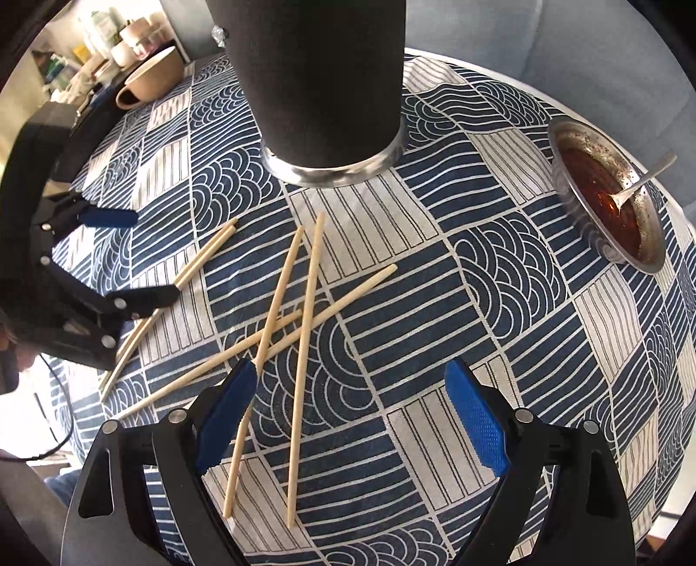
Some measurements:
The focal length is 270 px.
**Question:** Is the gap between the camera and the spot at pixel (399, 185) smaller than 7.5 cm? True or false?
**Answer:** False

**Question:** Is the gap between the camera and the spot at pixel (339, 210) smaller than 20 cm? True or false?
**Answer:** True

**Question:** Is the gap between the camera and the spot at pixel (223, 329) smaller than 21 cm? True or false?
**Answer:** True

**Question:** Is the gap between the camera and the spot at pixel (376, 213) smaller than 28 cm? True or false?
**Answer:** True

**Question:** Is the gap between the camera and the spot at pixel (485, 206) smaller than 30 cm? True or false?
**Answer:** True

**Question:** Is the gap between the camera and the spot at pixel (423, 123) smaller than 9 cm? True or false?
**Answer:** False

